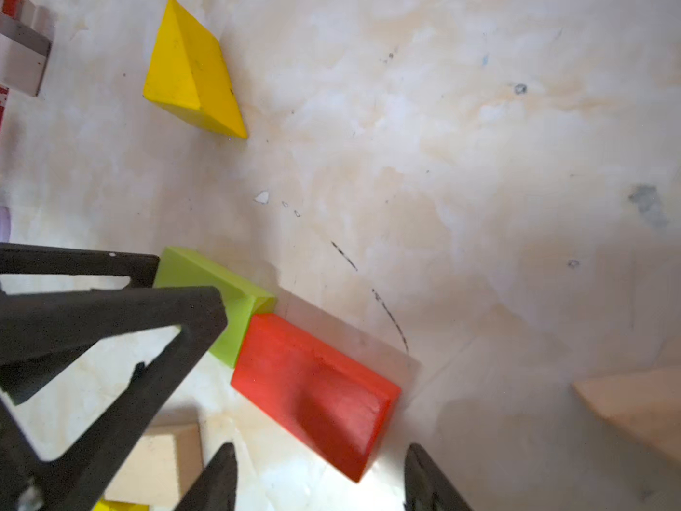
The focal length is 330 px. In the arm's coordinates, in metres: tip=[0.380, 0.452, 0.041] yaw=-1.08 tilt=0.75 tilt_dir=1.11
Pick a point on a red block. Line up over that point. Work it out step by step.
Red block: at (300, 382)
Going straight down, the gripper lands at: (330, 454)
Offset right in the image: about -0.011 m
Offset up in the image: about 0.020 m
Image right, in the arm's axes = (cos(yaw), sin(yaw)) = (cos(-1.08), sin(-1.08)) = (0.471, -0.882)
Image up, in the arm's axes = (-sin(yaw), cos(yaw)) = (0.882, 0.471)
Move = offset right * image right + offset up * image up = -0.011 * (0.471, -0.882) + 0.020 * (0.882, 0.471) = (0.012, 0.019) m
Goal = tip + move = (0.380, 0.452) + (0.012, 0.019) = (0.392, 0.471) m
Distance to move = sqrt(0.012^2 + 0.019^2) = 0.022 m
Already lined up (within 0.02 m)? 0.022 >= 0.02, so no
